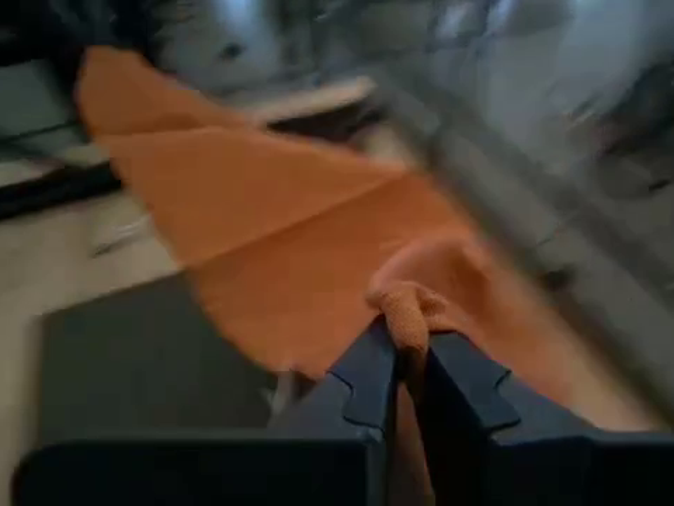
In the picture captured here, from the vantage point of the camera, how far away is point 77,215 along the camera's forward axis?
2.391 ft

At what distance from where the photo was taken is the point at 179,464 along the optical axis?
3.5 cm

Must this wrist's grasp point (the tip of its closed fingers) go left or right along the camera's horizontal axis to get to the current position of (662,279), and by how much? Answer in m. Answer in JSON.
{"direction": "right", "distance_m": 1.165}

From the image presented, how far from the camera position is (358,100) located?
0.850 m

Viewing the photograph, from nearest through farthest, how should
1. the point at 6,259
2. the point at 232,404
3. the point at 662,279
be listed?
the point at 232,404 < the point at 6,259 < the point at 662,279

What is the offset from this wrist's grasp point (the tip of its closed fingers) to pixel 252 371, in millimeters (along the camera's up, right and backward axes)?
(-110, -107, -390)

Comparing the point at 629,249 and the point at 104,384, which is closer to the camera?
the point at 104,384

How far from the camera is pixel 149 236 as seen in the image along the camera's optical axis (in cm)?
67.7

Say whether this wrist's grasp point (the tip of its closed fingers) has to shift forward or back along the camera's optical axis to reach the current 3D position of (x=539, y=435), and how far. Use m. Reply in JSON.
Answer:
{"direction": "back", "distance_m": 0.054}

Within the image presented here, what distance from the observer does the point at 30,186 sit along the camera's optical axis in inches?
30.17

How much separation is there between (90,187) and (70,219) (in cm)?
6.6

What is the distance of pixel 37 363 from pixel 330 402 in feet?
1.949

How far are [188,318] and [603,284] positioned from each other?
1.541 meters

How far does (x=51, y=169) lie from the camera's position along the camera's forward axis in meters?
0.793

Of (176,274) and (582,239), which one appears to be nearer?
(176,274)

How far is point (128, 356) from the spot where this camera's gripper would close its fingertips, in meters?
0.502

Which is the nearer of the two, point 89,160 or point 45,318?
point 45,318

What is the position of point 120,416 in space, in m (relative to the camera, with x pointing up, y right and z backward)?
(-0.169, -0.224, -0.478)

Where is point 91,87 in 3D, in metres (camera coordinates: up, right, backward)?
(0.107, -0.158, -0.300)

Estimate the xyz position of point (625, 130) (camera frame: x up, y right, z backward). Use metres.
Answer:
(0.589, 1.383, -2.106)

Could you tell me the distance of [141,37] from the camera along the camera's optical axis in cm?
75.0

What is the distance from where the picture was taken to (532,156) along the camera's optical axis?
214.5 centimetres

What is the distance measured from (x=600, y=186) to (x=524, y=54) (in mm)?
1343

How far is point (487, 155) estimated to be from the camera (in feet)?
7.187

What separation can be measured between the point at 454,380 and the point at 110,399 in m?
0.515

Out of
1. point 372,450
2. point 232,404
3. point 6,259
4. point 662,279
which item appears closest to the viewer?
point 372,450

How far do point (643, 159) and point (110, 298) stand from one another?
2285mm
